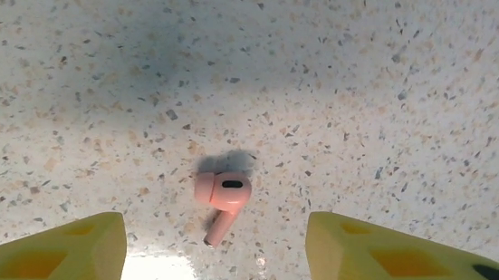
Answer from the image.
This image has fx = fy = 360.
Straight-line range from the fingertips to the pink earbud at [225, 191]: 40 mm.
